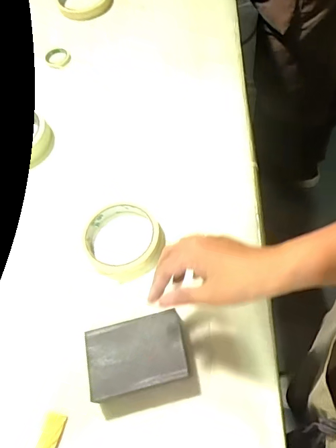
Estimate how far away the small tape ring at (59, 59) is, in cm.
65.9
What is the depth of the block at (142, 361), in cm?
42.9
